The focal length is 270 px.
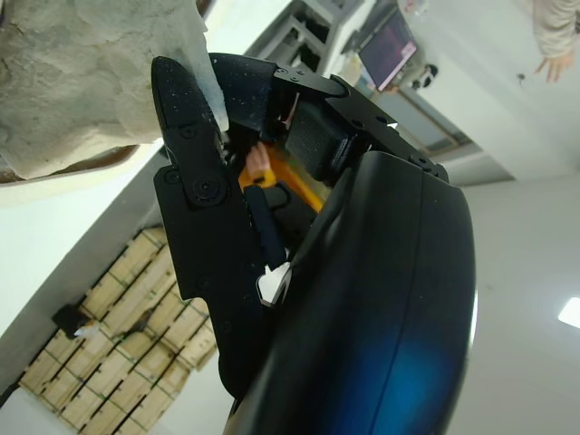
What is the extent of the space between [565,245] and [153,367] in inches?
165.39

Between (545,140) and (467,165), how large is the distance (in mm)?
1192

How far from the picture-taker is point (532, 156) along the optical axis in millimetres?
2825

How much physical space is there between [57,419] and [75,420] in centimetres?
20.1

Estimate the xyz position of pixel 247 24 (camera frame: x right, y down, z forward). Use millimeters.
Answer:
(-57, -339, 488)

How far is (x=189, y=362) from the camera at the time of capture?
11.242ft

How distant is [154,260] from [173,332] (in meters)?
1.020

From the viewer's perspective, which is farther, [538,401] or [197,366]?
[197,366]

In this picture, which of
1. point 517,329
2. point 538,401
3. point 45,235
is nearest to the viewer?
point 45,235

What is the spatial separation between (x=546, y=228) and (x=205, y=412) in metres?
4.256

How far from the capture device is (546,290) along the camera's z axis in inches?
80.56

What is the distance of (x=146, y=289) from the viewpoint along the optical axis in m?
3.109

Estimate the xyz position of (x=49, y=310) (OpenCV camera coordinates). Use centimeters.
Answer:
(-231.7, 98.2, 269.8)

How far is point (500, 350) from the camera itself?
2.013m

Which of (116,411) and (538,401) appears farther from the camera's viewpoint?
(116,411)

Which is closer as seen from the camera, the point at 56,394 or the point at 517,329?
the point at 517,329

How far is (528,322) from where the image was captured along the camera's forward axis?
6.549ft

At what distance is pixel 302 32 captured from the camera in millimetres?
2176

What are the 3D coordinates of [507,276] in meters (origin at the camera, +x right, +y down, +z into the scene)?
(2.045, 0.574, 2.410)

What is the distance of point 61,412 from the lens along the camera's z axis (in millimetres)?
2856

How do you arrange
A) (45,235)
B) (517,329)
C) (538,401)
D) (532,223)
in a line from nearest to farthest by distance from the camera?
1. (45,235)
2. (538,401)
3. (517,329)
4. (532,223)

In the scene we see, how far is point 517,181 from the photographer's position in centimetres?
330.2

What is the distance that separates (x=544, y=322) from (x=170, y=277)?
11.511 feet
